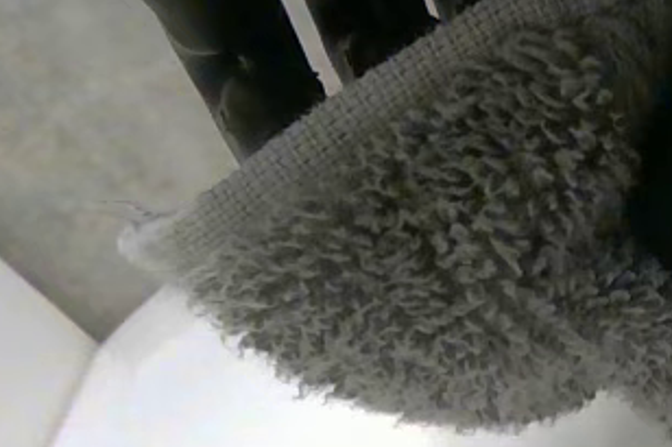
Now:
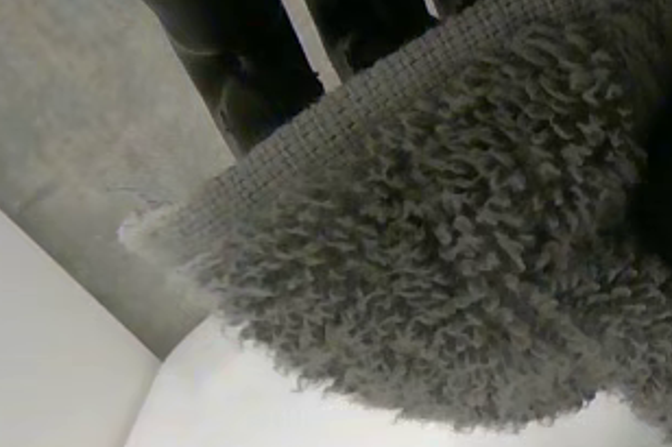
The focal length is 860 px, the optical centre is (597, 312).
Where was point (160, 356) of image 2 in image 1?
[98, 339]
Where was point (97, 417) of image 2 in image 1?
[30, 402]
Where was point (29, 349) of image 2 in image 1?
out of view
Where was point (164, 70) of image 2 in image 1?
[93, 45]
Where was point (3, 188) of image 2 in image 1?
out of view
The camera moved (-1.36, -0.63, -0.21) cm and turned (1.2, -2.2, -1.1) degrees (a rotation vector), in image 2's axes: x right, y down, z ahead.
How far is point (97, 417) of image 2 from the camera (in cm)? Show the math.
In image 1: (30, 402)
Lens distortion: too large to triangulate
Depth: about 51.5 cm
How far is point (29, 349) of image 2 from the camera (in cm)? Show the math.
In image 1: out of view, so can't triangulate
Depth: about 50.2 cm
